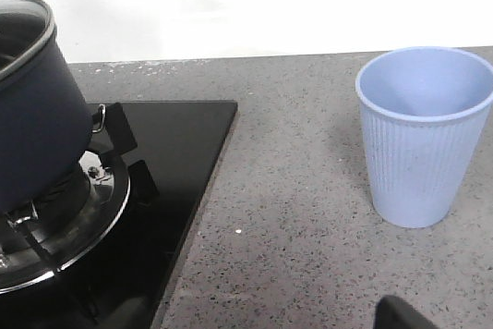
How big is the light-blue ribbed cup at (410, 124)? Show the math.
Real size ≈ 11.7 cm
Edge pixels: (375, 209), (443, 47)
Size in the image = √((443 − 375)² + (209 − 47)²) = 176 px
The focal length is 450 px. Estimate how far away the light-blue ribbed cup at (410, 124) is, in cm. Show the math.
Distance = focal length × real size / size in the image = 450 × 11.7 / 176 = 29.9 cm
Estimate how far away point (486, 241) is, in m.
0.31
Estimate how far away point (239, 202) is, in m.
0.38
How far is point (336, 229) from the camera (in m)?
0.34
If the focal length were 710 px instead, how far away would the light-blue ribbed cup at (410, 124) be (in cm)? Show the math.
Distance = focal length × real size / size in the image = 710 × 11.7 / 176 = 47.2 cm
